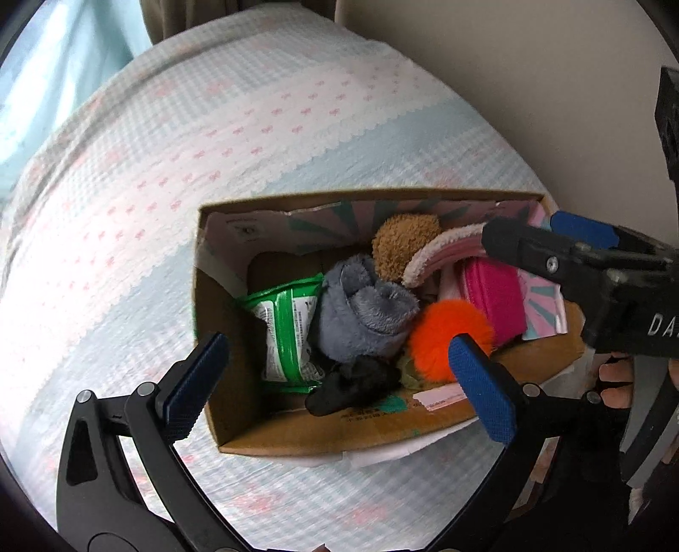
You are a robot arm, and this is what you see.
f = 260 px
1. From where this photo was taken, how far away is the grey plush? Roughly is fine.
From where the picture was taken, the grey plush is about 17 cm away.
2. Point to a pink pouch.
492,297
3. Guess how far the pink-and-white headband is from the lens. Roughly is fine.
The pink-and-white headband has a depth from the camera of 17 cm.
4. Please estimate how far the green wipes pack at 289,327 lies from pixel 318,469. Roughly is fine.
The vector from the green wipes pack at 289,327 to pixel 318,469 has a length of 15 cm.
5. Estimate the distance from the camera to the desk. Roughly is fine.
I can't find the desk in this picture.
6. How far away from the viewer does pixel 459,248 sit? Roughly is fine.
From the lens, pixel 459,248 is about 17 cm away.
